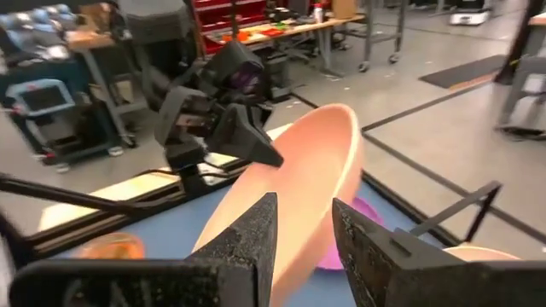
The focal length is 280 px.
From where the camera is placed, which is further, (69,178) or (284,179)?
(69,178)

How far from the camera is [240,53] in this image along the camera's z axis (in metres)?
0.294

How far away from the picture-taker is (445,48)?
12.812 feet

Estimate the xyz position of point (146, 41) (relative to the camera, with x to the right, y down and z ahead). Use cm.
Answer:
(-12.6, -11.2, 27.1)

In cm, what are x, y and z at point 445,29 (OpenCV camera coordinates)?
(287.6, -210.7, 459.2)

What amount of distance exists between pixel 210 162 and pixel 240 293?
71.9 centimetres

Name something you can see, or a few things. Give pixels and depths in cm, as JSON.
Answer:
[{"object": "pink plate", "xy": [298, 188], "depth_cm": 26.0}]

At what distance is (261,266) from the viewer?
6.9 centimetres

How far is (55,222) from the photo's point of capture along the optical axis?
0.633 metres

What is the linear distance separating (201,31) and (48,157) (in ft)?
7.804

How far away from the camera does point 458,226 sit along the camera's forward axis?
1513mm

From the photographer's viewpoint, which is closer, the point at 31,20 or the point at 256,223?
the point at 256,223

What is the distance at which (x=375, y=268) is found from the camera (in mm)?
68

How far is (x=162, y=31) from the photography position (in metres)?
0.271

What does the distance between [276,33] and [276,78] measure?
43.7cm

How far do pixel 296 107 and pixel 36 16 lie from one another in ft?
7.000

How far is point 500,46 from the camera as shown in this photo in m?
3.742

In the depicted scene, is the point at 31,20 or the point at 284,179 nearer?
the point at 284,179
